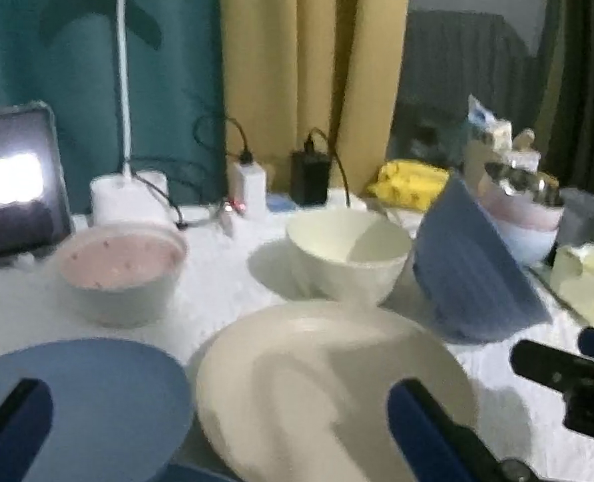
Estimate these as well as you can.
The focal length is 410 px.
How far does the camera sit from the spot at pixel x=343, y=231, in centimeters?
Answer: about 42.9cm
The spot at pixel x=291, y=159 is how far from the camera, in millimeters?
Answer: about 521mm
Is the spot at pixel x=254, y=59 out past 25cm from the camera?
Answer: yes
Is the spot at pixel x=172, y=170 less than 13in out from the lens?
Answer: no
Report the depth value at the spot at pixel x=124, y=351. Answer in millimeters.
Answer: about 256mm
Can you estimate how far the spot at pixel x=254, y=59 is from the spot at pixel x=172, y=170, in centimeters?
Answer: about 18.4cm
